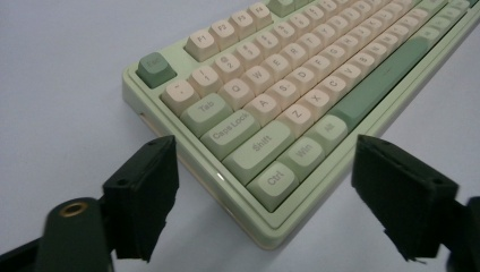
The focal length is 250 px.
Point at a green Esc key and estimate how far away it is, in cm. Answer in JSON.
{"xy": [155, 71], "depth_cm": 15.0}
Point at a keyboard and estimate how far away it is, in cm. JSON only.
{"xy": [293, 77], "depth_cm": 16.3}
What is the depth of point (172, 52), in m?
0.171
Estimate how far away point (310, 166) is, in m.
0.130
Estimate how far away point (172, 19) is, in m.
0.245
